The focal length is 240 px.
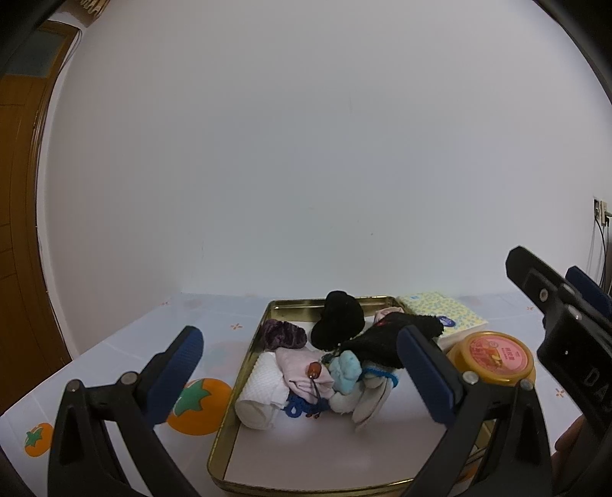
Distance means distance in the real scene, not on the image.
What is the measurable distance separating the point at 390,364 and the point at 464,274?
0.358 m

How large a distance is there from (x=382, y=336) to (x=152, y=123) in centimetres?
63.8

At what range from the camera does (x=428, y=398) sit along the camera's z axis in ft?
0.219

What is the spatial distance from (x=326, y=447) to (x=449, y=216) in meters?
0.431

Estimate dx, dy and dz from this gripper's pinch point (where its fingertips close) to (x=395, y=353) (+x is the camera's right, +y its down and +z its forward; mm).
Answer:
(81, 43, 47)

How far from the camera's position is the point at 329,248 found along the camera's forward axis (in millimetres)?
439

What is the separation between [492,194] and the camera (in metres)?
0.351

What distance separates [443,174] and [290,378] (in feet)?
1.404

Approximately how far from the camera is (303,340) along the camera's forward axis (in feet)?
0.894

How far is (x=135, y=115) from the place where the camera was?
416mm

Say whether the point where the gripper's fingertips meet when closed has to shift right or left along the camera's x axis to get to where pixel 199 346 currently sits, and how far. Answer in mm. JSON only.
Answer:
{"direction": "left", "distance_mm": 45}

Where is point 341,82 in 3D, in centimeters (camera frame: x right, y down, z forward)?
(7.9, -34.3, 34.6)

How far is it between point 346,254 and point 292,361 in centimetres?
27.4

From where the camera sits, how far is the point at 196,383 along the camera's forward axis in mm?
218

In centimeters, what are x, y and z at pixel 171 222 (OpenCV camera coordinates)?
(-29.3, -9.0, 47.6)

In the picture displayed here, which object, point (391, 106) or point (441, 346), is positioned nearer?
point (441, 346)

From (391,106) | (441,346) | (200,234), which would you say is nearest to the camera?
(441,346)

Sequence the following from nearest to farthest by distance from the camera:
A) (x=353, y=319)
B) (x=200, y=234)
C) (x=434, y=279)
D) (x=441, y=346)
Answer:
(x=441, y=346), (x=353, y=319), (x=434, y=279), (x=200, y=234)

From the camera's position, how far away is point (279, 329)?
0.266m

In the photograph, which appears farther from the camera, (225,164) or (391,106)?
(225,164)

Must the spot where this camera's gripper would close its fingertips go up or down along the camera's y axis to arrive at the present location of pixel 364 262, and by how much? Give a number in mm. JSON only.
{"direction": "up", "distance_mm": 34}

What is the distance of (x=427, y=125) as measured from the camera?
34.3cm

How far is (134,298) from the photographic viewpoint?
1.824 feet

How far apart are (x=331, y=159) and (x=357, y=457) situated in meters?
0.427

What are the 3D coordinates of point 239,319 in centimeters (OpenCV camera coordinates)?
(-10.4, 9.9, 38.6)

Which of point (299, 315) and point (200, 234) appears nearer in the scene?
point (299, 315)

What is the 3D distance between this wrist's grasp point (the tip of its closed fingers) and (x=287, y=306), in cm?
21.7
